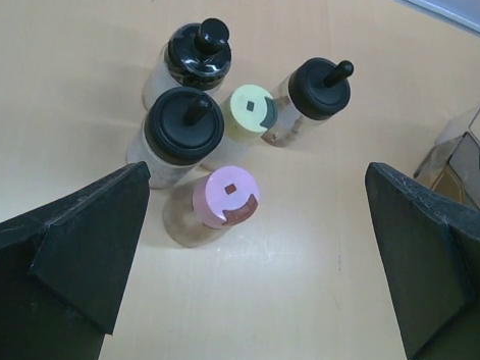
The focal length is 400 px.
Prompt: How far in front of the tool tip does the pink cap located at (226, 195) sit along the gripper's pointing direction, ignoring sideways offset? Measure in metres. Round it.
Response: 0.07 m.

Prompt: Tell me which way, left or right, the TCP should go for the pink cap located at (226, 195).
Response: Left.

